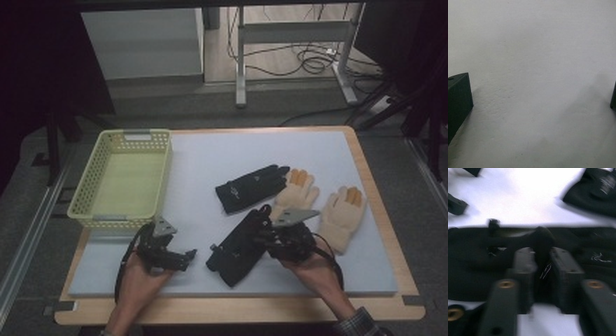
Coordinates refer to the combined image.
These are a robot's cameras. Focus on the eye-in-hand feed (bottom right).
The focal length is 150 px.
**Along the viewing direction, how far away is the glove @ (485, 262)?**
I'd say 14.4 centimeters.

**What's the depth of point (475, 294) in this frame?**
That's 12.5 centimeters.

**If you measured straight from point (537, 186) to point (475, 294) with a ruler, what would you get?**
About 18.2 centimeters apart.

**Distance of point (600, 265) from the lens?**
It's 12.3 centimeters away.

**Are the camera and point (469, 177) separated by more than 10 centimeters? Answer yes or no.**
Yes.

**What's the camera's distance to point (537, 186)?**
Around 23.4 centimeters.

